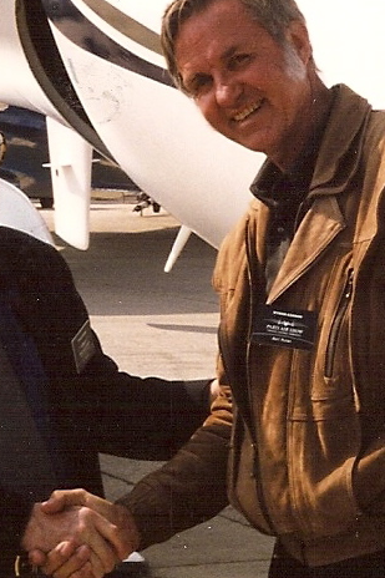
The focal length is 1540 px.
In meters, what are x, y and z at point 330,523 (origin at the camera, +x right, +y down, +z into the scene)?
(0.19, 0.33, 2.18)

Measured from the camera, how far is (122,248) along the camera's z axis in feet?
66.1

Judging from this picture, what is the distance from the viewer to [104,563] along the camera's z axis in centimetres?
234

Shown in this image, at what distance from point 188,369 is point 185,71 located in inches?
304

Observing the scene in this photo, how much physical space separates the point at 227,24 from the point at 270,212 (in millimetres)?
301

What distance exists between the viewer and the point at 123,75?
4.99 metres

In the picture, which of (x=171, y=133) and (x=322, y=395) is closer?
(x=322, y=395)

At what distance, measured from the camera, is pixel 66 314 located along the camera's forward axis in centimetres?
254

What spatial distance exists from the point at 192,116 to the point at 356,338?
102 inches

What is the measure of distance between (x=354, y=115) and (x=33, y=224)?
11.3ft

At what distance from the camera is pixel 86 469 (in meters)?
2.53

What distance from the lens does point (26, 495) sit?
2.35 metres

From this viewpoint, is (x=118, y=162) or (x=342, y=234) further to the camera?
(x=118, y=162)

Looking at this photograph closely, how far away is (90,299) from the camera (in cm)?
1431

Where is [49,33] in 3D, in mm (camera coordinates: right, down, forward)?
(-554, -988, 5941)

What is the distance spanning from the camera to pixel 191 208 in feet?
15.8

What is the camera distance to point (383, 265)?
2120 mm

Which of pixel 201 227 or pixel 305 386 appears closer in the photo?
pixel 305 386

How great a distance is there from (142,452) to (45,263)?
410mm

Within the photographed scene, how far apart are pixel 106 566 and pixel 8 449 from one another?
0.23 metres

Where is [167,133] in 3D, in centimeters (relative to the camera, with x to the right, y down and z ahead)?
(-8, -48, 481)
